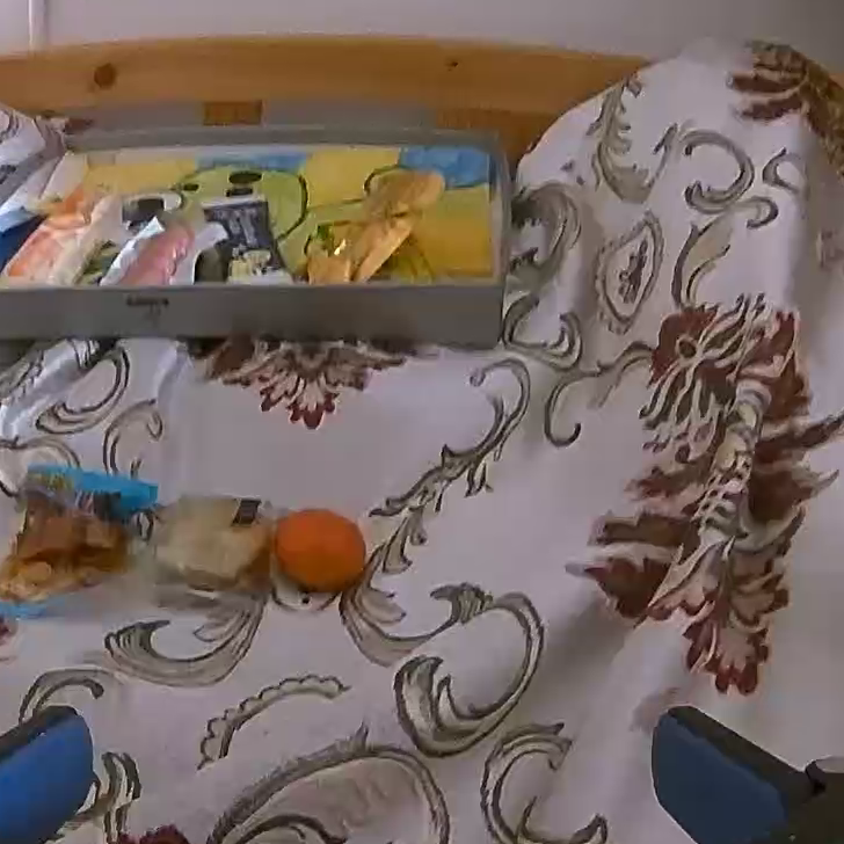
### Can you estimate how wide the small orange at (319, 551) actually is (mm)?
39

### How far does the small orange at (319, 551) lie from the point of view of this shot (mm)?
350

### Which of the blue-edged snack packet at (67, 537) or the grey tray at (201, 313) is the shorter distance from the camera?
blue-edged snack packet

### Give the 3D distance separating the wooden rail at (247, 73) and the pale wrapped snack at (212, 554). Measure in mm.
462

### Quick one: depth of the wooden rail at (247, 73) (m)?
0.627

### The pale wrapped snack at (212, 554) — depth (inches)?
13.6

